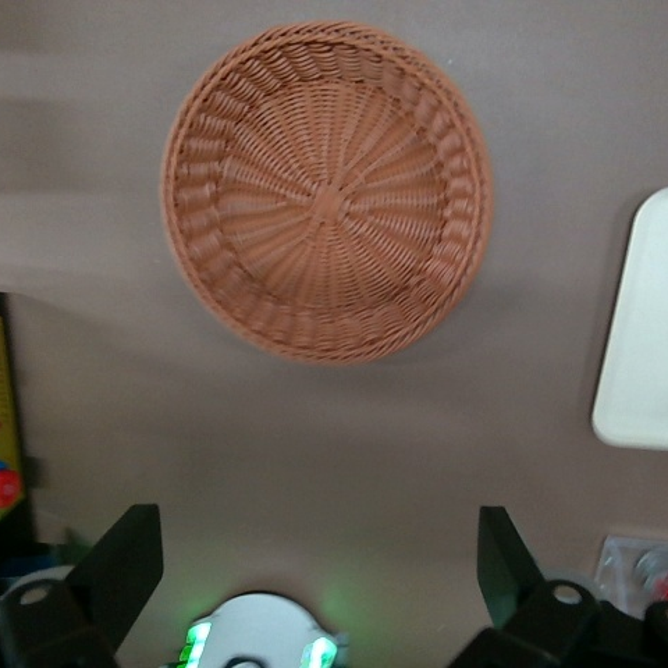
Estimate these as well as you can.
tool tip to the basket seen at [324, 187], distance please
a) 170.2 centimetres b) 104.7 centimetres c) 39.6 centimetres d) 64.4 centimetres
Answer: c
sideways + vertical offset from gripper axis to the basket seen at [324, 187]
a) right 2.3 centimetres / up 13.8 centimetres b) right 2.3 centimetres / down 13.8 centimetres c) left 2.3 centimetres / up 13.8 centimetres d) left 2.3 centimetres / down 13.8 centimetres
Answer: c
